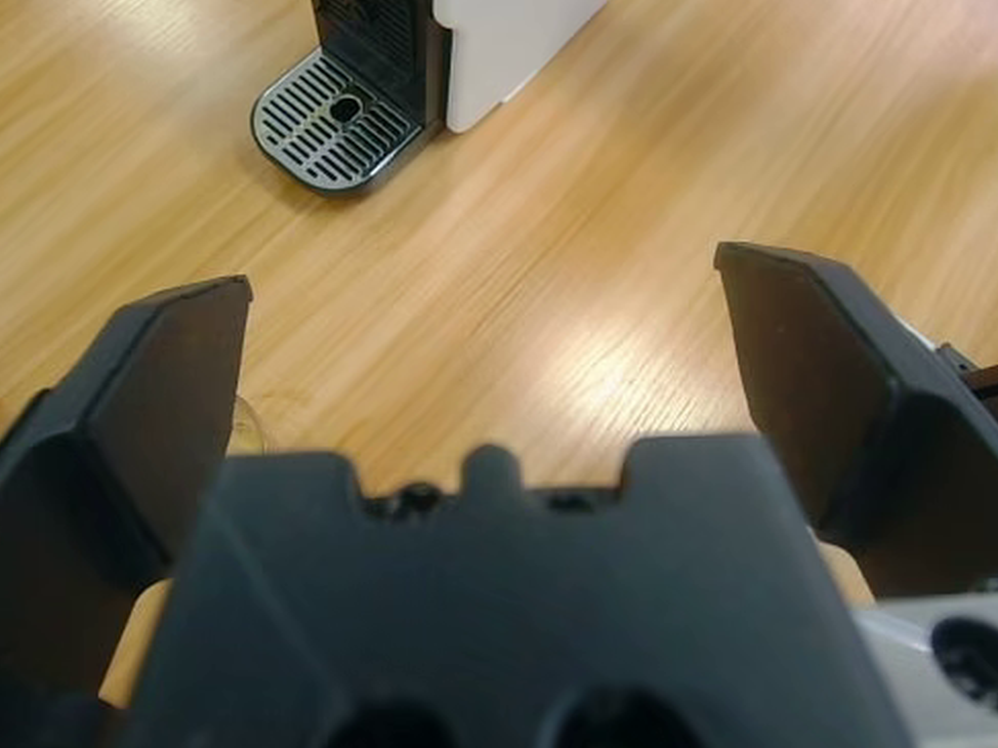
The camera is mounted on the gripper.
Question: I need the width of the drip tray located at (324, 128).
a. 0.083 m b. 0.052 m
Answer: a

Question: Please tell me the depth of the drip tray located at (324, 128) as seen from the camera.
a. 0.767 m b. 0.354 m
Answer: b

